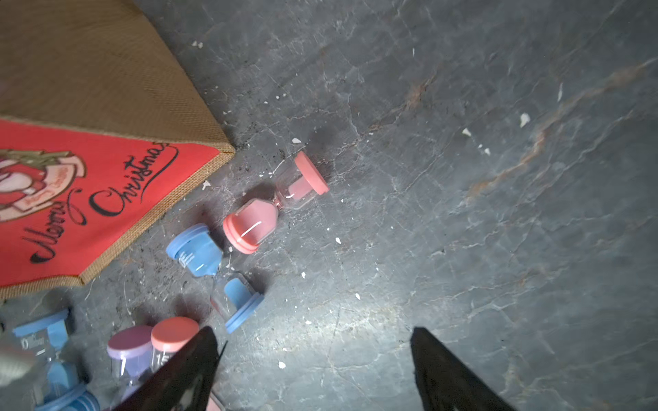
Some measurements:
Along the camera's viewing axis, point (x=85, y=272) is 264 mm out.
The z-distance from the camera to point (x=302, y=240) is 245 mm.
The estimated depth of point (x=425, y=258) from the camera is 226 mm.
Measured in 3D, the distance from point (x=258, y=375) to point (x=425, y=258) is 218 mm.
